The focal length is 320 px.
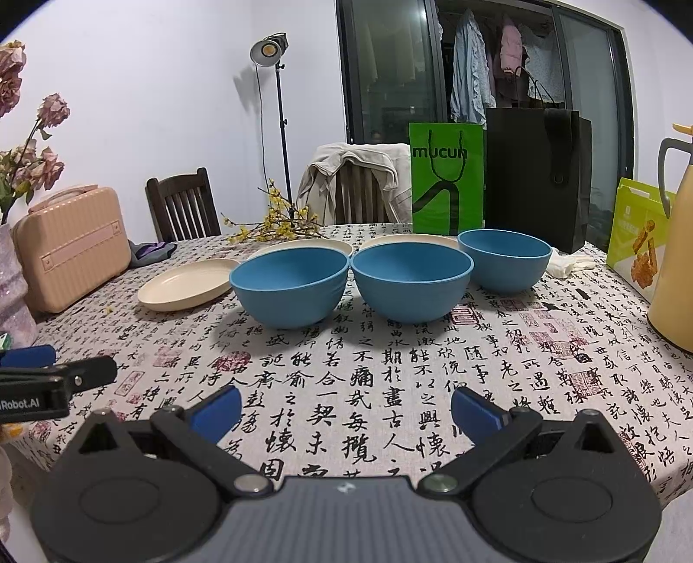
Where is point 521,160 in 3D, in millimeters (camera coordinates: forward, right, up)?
(620, 412, 363)

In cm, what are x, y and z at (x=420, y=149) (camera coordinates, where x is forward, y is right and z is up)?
(66.9, 17.1, 38.2)

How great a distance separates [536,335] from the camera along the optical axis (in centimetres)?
34.5

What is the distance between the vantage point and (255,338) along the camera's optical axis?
1.278ft

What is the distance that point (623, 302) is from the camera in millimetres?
392

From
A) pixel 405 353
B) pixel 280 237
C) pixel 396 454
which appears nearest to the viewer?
pixel 396 454

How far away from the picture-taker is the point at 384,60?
1730 mm

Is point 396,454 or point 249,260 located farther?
point 249,260

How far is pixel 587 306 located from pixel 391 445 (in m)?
0.384

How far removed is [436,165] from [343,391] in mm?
600

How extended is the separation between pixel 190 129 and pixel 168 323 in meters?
1.227

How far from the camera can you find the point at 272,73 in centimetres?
156.5

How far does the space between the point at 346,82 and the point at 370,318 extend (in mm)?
2082

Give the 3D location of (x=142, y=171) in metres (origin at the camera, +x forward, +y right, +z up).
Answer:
(0.923, -0.752, 0.519)

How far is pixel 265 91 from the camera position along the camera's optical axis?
5.292ft

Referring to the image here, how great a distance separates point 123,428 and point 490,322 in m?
0.396

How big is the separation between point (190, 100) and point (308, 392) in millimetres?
1531

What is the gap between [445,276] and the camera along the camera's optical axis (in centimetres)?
42.8

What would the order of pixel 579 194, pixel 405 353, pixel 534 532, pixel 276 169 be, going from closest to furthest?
pixel 534 532 < pixel 405 353 < pixel 579 194 < pixel 276 169

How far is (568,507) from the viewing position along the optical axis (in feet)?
0.133

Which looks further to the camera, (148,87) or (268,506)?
(148,87)

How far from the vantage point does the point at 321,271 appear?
1.488ft

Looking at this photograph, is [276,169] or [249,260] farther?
[276,169]
